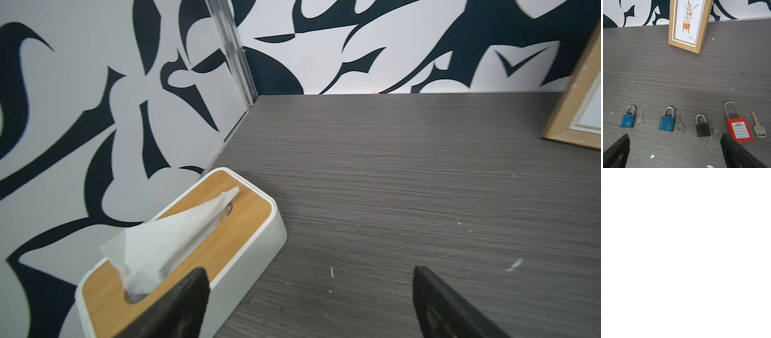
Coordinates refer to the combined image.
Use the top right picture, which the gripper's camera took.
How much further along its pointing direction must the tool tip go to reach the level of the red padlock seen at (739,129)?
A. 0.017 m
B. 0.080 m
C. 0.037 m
B.
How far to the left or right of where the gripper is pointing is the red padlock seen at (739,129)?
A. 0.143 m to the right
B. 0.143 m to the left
A.
